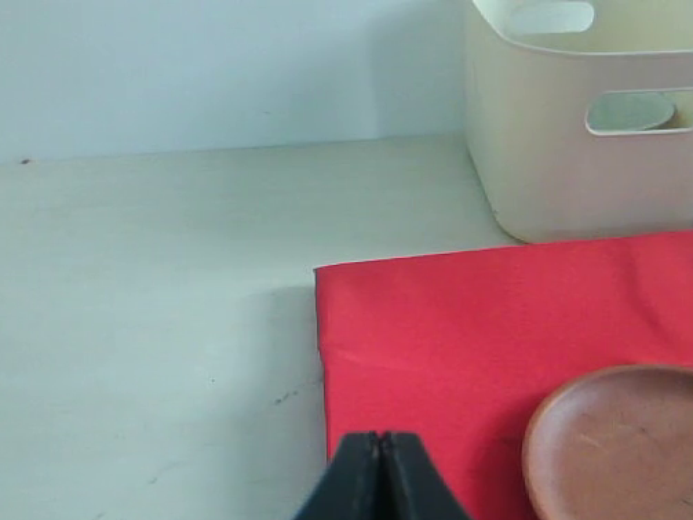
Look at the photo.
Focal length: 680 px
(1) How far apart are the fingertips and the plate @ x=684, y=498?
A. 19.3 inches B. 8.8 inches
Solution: B.
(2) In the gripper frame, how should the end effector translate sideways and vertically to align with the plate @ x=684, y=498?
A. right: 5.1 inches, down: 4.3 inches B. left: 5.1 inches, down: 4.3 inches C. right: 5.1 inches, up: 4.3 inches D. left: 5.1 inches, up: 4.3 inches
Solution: A.
